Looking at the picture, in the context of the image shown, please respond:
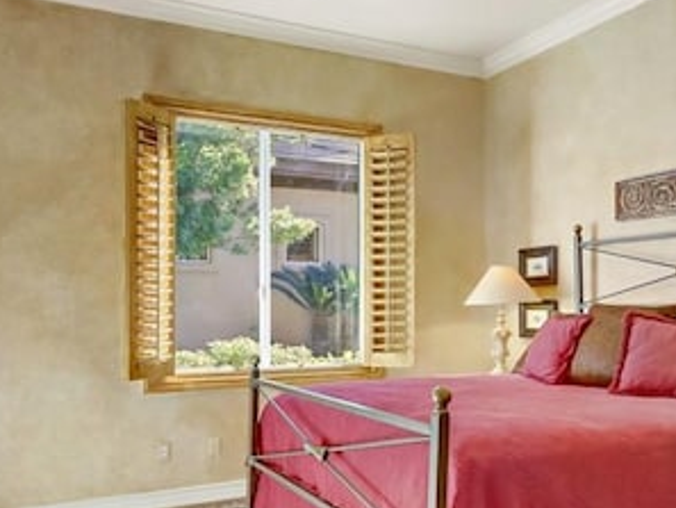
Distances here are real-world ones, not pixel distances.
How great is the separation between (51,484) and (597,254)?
11.1ft

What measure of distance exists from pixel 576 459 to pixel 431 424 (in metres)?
0.50

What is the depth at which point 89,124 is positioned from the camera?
389cm

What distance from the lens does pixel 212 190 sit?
171 inches

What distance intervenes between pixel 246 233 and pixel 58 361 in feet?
4.51

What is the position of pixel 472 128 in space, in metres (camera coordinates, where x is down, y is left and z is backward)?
(-0.91, -0.99, -5.04)

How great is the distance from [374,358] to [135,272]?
1678 mm

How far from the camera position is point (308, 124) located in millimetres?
4478

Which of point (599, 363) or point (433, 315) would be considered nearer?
point (599, 363)

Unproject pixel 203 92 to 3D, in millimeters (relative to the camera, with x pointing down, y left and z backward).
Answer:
(-967, 811, -4204)

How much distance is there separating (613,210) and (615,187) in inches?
5.2

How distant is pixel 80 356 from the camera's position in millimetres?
3759

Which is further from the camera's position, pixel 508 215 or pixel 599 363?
pixel 508 215

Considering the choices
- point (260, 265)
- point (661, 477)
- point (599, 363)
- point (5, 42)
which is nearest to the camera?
point (661, 477)

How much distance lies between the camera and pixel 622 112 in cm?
396

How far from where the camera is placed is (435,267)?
482cm

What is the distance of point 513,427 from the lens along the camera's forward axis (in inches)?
80.2

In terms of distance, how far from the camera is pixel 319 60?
15.0ft

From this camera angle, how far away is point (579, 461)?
1954mm

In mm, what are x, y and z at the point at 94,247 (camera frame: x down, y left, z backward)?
(-29, 1365, -3838)

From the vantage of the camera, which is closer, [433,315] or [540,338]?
[540,338]

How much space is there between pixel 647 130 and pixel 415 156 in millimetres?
1531

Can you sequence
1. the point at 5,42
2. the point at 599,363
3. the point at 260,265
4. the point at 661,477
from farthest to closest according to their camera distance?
the point at 260,265 → the point at 5,42 → the point at 599,363 → the point at 661,477
